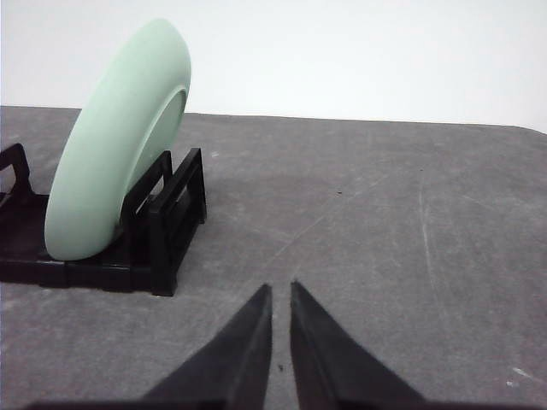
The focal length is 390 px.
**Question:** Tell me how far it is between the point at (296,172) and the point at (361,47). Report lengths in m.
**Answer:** Roughly 0.288 m.

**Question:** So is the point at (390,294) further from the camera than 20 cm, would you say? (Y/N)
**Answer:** Y.

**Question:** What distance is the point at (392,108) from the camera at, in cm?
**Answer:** Roughly 69.6 cm.

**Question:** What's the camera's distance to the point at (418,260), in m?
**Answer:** Roughly 0.350 m.

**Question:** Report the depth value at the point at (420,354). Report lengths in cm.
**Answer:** Roughly 26.1 cm.

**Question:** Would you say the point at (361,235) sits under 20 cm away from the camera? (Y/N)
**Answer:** N.

